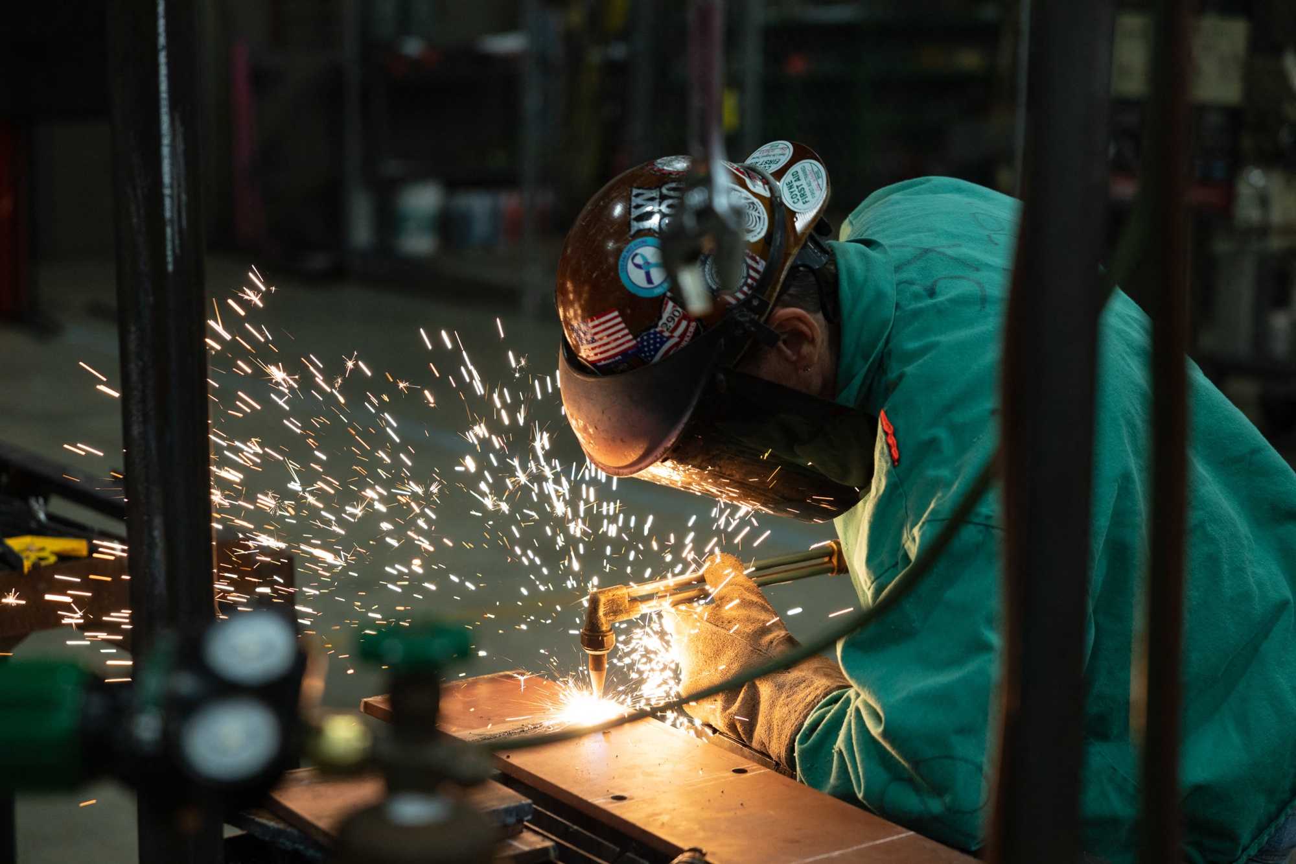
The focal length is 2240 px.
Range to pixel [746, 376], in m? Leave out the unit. 1.834
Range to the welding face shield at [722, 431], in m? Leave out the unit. 1.862
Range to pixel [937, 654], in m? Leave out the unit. 1.705
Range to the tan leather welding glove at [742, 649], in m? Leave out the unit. 2.000
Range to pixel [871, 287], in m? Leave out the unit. 1.876
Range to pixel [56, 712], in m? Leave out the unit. 1.202
